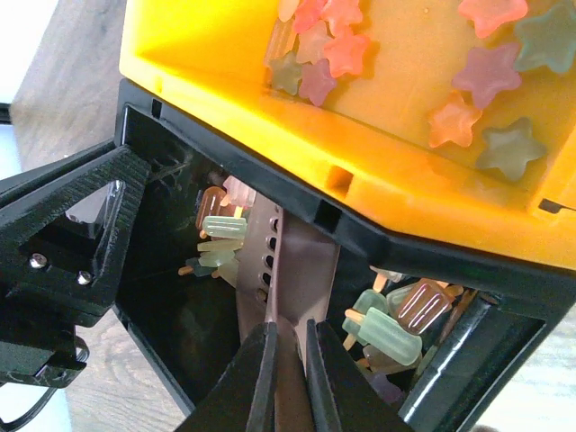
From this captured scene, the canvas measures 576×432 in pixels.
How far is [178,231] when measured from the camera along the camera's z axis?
208 mm

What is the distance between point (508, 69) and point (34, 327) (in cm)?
21.6

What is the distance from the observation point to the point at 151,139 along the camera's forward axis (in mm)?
167

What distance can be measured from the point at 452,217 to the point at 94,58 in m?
0.39

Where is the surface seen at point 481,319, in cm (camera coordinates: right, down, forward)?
(5.5, 2.9, 9.8)

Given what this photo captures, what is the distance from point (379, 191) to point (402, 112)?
82 mm

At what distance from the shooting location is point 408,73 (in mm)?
144

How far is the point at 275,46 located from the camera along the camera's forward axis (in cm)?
18.0

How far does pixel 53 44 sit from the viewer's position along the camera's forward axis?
17.03 inches

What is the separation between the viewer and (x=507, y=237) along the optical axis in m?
0.08

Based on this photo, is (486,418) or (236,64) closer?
(486,418)

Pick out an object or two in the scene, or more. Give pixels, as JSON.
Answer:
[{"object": "brown perforated scoop", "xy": [301, 270]}]

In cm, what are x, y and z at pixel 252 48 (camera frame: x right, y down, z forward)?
(-1.7, -8.4, 17.5)

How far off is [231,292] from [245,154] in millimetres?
124

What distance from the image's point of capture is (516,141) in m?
0.12

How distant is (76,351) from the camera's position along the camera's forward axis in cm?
16.6

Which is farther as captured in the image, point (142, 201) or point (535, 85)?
point (142, 201)

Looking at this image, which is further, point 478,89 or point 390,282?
point 390,282
